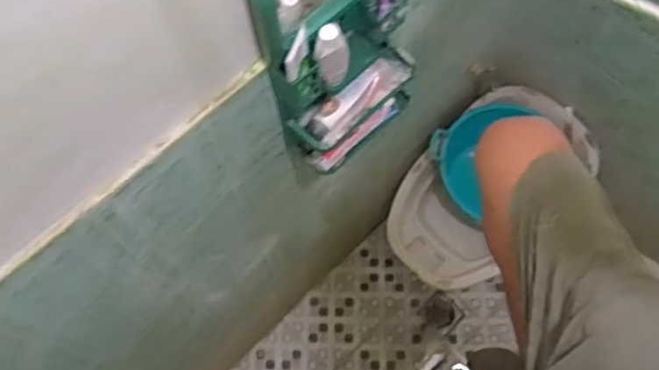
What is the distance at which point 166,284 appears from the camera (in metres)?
1.32

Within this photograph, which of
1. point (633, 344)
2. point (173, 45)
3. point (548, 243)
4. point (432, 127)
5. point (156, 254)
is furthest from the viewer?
point (432, 127)

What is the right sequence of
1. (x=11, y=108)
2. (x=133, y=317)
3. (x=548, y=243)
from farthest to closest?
(x=133, y=317), (x=11, y=108), (x=548, y=243)

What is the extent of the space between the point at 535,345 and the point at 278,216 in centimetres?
104.7

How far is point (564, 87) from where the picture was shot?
2.07m

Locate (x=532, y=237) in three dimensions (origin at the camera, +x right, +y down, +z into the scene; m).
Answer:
(0.179, 0.045, 0.565)

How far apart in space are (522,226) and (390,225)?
1.37 m

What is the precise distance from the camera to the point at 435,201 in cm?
212.1

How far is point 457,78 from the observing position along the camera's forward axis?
1.87 meters

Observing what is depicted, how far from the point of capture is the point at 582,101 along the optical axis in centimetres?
202.6

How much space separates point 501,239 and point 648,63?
1.35 metres

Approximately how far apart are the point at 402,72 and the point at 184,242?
0.52 meters

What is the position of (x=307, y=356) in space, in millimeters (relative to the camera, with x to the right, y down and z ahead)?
(-74, 594, 2291)

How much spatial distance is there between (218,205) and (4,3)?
2.115ft

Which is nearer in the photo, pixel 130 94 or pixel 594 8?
pixel 130 94

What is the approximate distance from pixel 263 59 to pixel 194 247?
50.2 cm

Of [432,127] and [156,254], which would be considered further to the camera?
[432,127]

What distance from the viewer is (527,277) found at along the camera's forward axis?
56.4 centimetres

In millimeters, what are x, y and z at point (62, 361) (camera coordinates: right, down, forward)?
(-464, 306, 1155)

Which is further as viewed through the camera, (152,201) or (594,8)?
(594,8)

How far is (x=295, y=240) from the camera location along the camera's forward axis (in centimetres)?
178.1

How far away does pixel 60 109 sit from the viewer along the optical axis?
28.95 inches

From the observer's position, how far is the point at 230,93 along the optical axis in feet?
3.08
